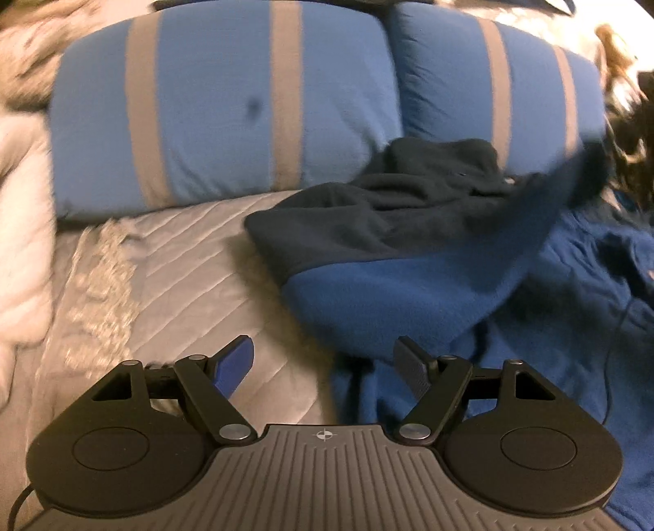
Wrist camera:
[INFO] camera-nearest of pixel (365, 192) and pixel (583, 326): pixel (583, 326)
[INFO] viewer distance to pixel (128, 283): 32 cm
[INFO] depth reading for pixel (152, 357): 25 cm
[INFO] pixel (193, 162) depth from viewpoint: 37 cm
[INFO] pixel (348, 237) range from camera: 29 cm
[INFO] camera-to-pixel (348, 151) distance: 42 cm
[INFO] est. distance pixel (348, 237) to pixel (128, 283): 27 cm
